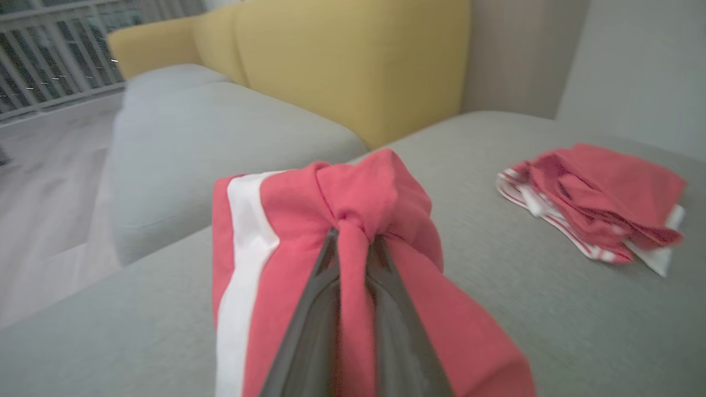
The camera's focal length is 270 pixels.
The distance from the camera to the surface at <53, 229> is 1085 millimeters.
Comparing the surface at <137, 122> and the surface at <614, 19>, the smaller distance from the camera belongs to the surface at <614, 19>.
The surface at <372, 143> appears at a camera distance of 718 millimeters.
